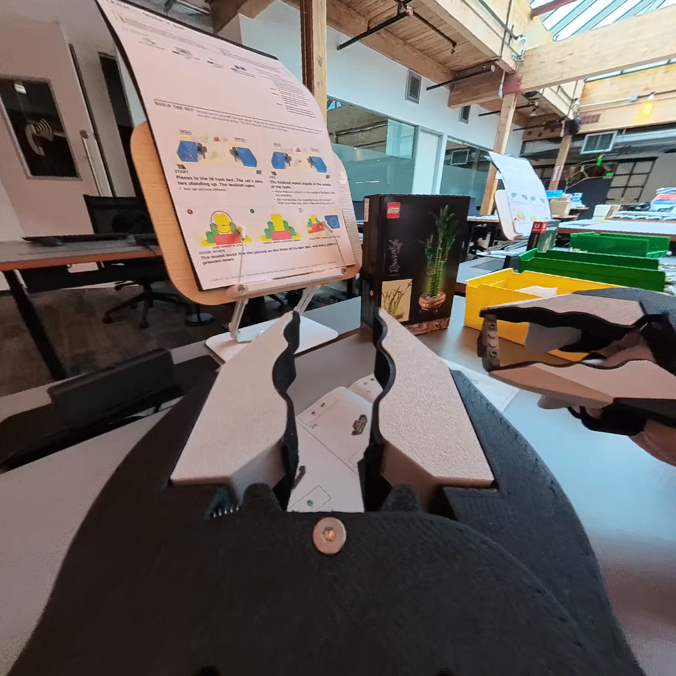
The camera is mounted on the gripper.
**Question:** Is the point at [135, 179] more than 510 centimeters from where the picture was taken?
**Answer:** no

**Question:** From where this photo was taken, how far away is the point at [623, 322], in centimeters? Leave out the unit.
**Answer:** 19.3

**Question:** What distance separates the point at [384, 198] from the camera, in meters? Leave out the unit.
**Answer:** 0.459

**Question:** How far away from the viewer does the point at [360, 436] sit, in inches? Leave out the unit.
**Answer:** 12.8

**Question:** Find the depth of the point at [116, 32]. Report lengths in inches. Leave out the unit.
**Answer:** 13.4

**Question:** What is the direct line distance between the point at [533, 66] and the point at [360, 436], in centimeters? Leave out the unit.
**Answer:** 744.9

